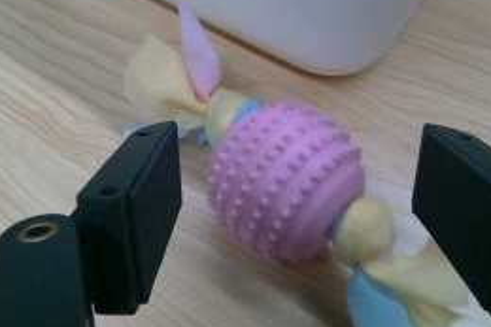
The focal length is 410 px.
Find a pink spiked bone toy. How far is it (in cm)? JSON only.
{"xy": [289, 203], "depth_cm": 12.6}
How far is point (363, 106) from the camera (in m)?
0.21
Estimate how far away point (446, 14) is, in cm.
24.6
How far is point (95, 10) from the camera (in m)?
0.23
